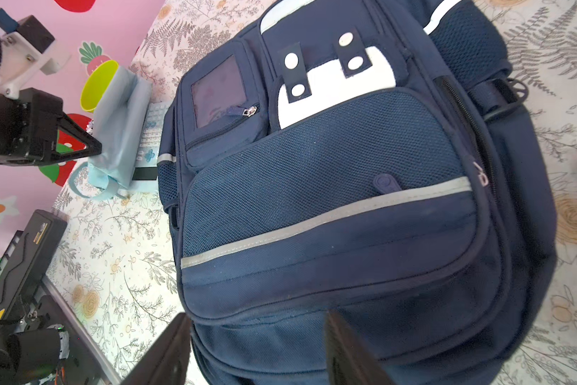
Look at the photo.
[request] If I slice the image with a vertical cut through the gripper, which piece, left or right, would not contain the zip located at (481,146)?
[reply] left
[request] If the image is split into two equal columns numbered 0 and 1 from the left, which holds the zip located at (481,146), column 1 or column 0?
[reply] column 1
